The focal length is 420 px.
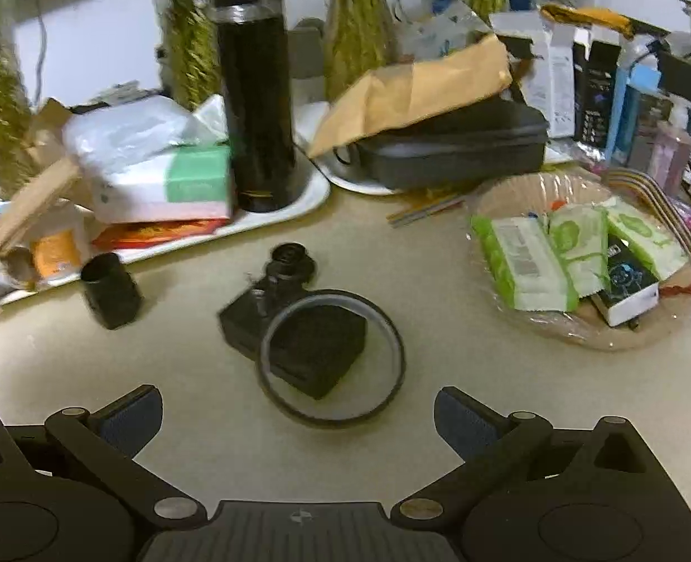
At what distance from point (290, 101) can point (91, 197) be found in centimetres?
20.4

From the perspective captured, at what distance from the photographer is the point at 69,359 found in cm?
26.6

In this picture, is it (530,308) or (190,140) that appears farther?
(190,140)

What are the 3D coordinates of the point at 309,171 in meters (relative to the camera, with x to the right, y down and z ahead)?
(-0.038, -0.119, 0.440)

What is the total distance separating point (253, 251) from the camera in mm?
361

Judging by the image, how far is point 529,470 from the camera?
7.8 cm

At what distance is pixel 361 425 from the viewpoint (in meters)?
0.235

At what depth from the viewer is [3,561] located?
0.028 meters

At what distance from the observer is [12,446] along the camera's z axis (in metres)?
0.057

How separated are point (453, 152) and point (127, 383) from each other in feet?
1.094

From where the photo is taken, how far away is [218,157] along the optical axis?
0.374m

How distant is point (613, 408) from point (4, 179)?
0.659m

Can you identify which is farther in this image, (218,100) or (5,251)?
(218,100)

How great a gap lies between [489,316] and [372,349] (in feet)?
0.310

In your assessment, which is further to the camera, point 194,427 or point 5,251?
point 5,251

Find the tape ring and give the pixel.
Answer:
[331,356]

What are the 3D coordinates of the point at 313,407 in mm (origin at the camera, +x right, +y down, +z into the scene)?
(-18, 76, 245)

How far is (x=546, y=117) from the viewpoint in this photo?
507mm

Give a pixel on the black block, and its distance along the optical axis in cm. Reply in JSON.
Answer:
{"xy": [299, 336], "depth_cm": 25.0}
